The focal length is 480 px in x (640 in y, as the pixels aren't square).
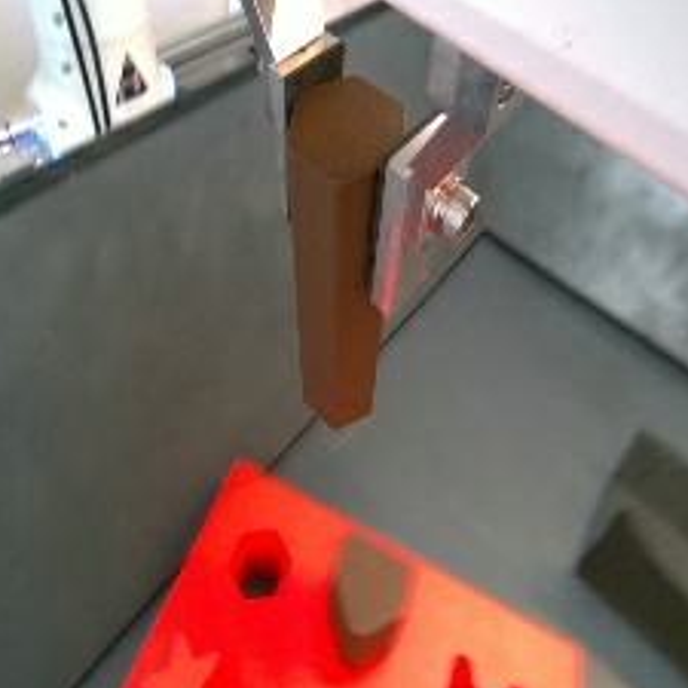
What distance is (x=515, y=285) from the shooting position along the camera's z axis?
53.1 cm

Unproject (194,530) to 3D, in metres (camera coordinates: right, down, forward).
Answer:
(-0.108, 0.101, 0.339)

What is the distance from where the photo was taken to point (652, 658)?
1.119 ft

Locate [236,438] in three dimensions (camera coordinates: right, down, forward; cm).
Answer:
(-8.2, 5.4, 36.3)

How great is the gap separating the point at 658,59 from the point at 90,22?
0.49 meters

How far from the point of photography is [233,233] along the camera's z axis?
365 mm

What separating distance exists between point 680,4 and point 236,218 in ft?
1.09

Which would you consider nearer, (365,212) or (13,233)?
(365,212)

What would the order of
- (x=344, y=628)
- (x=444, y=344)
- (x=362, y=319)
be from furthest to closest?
(x=444, y=344)
(x=344, y=628)
(x=362, y=319)

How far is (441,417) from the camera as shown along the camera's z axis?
1.410 feet

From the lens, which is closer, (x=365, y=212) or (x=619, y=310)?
(x=365, y=212)

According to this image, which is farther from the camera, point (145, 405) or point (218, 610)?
point (145, 405)

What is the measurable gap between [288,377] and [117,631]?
181 millimetres

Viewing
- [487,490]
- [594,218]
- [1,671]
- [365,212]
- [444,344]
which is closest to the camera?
[365,212]

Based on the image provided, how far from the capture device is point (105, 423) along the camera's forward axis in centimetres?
30.4

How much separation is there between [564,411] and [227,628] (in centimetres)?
32.7

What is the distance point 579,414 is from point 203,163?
36.5cm

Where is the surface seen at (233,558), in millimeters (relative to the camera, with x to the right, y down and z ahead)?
(-69, 101, 299)

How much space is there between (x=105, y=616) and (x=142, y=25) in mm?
400

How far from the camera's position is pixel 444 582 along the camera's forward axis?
302 millimetres

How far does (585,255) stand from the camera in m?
0.52

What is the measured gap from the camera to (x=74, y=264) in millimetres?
295

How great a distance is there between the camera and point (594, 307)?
1.692 feet
